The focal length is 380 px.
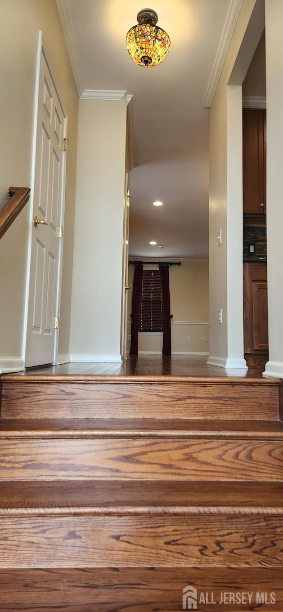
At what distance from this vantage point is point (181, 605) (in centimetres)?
96

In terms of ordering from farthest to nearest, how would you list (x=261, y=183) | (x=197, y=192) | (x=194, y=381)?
(x=197, y=192), (x=261, y=183), (x=194, y=381)

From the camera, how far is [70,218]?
11.1 ft

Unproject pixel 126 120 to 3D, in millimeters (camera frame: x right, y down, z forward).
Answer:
(-149, -1808, 3704)

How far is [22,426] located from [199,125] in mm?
3811

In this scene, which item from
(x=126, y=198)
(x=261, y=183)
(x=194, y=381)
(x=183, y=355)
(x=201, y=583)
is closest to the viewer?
(x=201, y=583)

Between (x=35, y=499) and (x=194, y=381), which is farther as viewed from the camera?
(x=194, y=381)

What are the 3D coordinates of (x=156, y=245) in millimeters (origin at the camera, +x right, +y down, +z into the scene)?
(355, -1409, 8816)

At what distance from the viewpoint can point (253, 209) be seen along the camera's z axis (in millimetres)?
3281

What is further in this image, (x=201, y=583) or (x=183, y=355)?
(x=183, y=355)

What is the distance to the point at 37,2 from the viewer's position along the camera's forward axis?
7.33 ft

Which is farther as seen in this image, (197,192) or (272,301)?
(197,192)

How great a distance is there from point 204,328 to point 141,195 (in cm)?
461

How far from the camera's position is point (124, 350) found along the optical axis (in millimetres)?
4259

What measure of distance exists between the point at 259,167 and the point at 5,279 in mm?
2555

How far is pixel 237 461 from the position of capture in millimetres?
1368

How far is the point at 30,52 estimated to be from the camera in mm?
2150

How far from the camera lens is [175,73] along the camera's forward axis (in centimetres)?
339

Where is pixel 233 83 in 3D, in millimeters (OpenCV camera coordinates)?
(733, -1774, 3030)

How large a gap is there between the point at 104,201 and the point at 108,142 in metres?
0.58

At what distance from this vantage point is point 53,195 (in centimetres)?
280

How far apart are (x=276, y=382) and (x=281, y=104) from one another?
129cm

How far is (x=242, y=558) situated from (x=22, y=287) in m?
1.62
